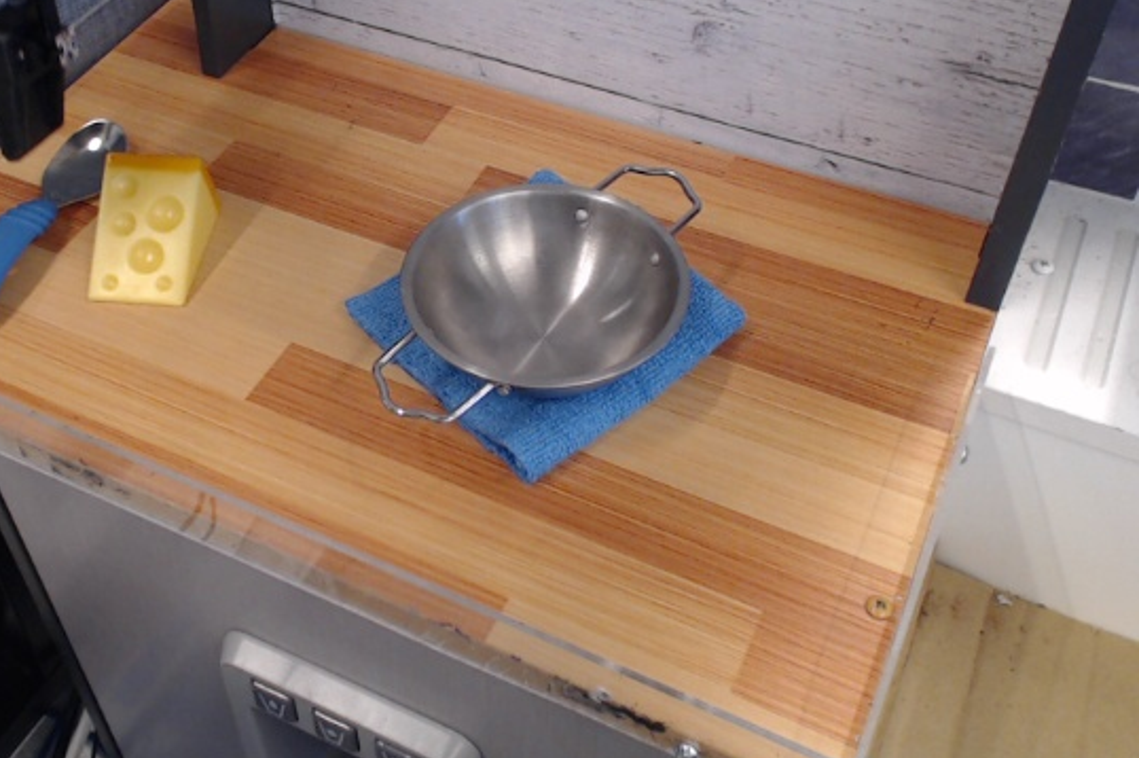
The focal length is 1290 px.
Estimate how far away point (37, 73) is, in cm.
43.2
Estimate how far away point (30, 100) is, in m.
0.45
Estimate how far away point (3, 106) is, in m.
0.43
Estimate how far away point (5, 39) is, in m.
0.42
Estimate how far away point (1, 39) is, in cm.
41.6
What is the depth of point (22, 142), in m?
0.44
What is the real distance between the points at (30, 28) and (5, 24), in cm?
0.8
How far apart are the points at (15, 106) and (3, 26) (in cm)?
2.7
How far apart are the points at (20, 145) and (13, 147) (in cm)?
0.4
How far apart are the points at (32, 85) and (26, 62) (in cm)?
2.1
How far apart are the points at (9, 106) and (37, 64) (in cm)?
1.7
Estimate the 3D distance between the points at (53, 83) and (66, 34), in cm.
3.0
